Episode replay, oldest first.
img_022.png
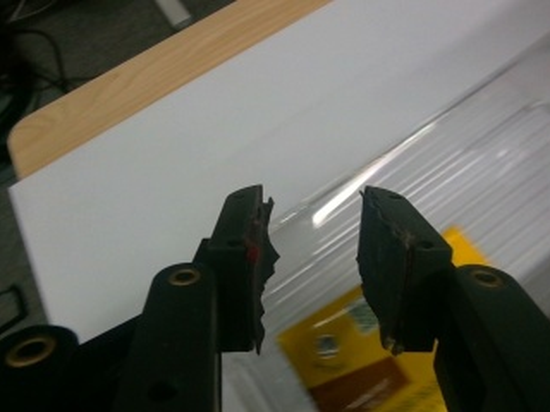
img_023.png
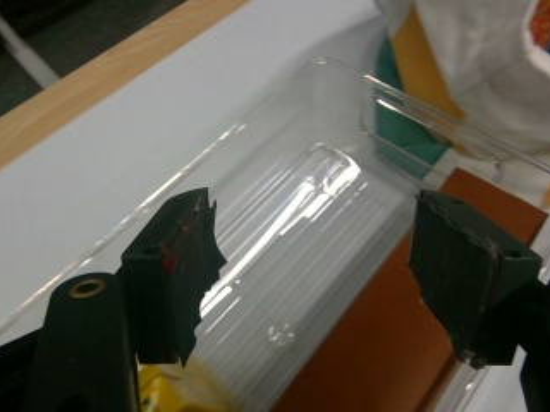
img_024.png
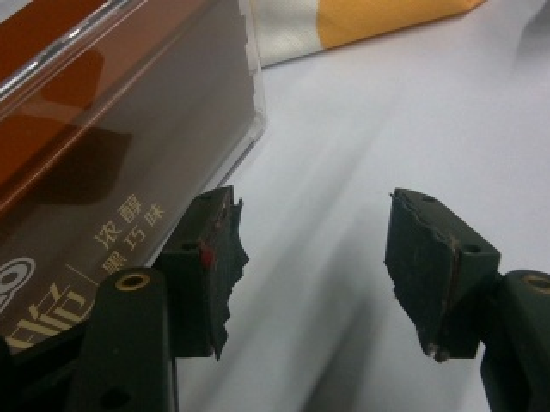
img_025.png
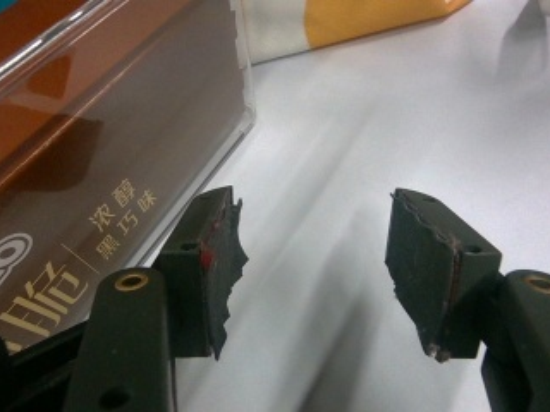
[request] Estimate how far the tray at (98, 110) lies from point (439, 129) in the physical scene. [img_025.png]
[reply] 5.0 in.
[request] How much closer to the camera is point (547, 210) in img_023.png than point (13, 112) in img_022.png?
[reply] 39.4 in.
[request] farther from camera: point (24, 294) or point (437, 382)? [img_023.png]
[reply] Point (24, 294).
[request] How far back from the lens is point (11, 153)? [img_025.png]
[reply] 2.9 in.
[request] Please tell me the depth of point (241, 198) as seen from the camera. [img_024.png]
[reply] 5.5 in.
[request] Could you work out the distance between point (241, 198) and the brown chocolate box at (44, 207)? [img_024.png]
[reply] 2.8 in.
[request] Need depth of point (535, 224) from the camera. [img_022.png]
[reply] 8.7 in.
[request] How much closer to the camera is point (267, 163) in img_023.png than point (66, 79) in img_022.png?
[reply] 39.9 in.
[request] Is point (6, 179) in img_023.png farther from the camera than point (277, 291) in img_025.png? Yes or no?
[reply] Yes.
